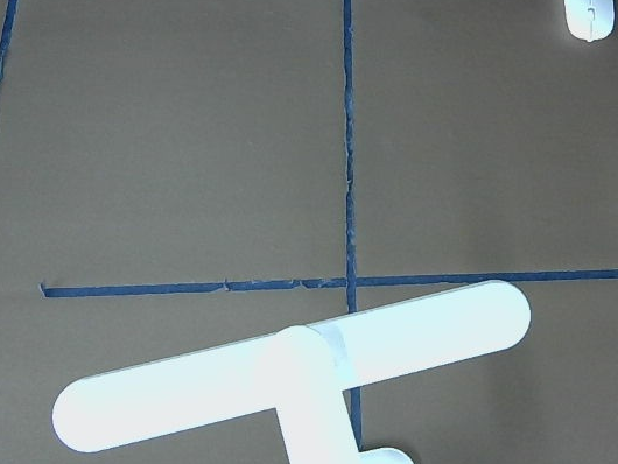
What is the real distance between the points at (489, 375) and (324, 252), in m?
0.211
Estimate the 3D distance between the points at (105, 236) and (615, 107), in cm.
58.3
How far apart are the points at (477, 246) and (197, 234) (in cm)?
29.6
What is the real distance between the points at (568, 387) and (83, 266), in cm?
50.9
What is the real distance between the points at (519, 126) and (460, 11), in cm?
16.9
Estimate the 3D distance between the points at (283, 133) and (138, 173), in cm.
16.3
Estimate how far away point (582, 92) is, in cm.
94.3
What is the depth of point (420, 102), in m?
0.928
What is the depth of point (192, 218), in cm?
85.2
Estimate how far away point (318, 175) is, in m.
0.884
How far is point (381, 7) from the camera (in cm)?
97.5
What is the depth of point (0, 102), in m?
0.905
